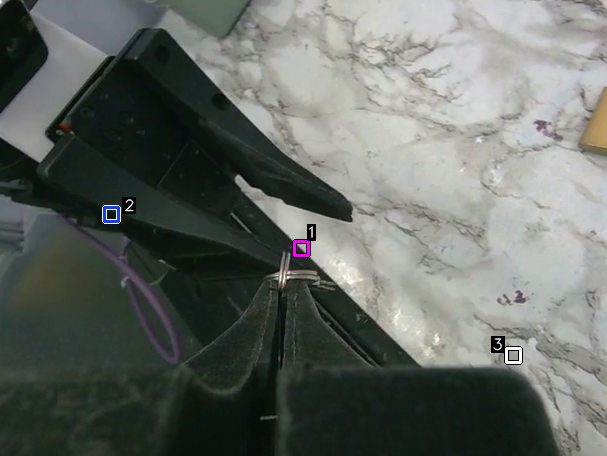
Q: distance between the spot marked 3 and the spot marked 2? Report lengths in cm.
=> 29.2 centimetres.
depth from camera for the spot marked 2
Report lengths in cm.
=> 18.8 centimetres.
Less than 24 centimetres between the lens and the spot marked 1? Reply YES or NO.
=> NO.
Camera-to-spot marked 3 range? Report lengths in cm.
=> 31.7 centimetres.
